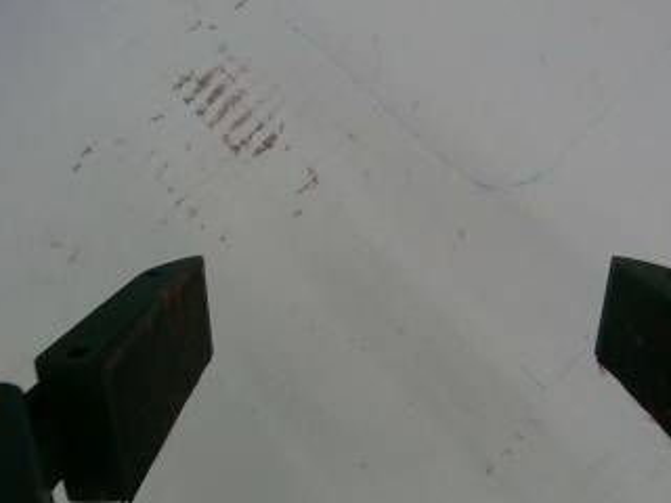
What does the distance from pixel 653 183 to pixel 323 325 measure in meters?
0.175

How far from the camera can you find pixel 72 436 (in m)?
0.066

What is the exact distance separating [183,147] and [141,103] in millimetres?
38

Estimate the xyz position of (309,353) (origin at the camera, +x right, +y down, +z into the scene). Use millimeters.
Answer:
(-12, 48, 215)

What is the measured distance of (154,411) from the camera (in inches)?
3.00

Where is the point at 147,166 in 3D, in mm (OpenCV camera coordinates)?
(-100, -45, 248)

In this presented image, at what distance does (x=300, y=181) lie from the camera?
0.236 metres

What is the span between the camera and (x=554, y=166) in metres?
0.222

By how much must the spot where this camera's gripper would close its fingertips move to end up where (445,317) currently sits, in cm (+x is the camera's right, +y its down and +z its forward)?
(3.7, 2.4, 10.0)

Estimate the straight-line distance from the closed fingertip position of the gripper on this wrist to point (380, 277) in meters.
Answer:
0.108

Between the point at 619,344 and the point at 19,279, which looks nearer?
the point at 619,344

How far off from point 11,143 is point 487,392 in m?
0.284

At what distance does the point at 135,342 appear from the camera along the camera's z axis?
7.0 cm

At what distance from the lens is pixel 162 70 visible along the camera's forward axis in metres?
0.261

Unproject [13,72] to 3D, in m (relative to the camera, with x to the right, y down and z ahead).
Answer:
(-0.186, -0.104, 0.273)

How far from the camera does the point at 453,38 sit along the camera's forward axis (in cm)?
24.5

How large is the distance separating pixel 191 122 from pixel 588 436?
248 mm

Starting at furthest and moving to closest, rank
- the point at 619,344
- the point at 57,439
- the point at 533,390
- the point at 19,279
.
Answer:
the point at 19,279 → the point at 533,390 → the point at 619,344 → the point at 57,439

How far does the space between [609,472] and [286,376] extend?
0.482 feet

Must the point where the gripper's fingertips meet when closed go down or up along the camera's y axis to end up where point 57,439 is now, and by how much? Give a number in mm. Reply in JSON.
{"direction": "down", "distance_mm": 20}

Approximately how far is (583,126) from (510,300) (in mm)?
99

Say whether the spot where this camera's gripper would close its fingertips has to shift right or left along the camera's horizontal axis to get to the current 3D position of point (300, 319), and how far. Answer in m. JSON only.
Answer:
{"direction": "left", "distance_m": 0.031}

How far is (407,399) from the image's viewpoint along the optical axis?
20.5 cm

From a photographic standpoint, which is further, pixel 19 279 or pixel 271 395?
pixel 19 279

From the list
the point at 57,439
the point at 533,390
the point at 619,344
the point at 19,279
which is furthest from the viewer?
the point at 19,279

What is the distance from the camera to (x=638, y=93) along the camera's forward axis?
0.226 m

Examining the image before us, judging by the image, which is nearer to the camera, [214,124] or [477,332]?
[477,332]
